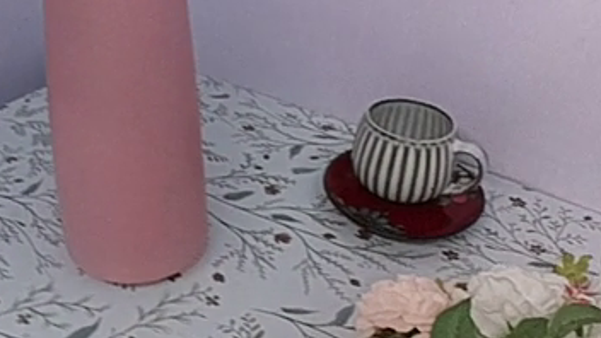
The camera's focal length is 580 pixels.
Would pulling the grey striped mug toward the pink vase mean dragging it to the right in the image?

no

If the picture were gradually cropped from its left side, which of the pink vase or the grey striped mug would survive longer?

the grey striped mug

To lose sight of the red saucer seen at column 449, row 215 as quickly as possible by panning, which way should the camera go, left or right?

left

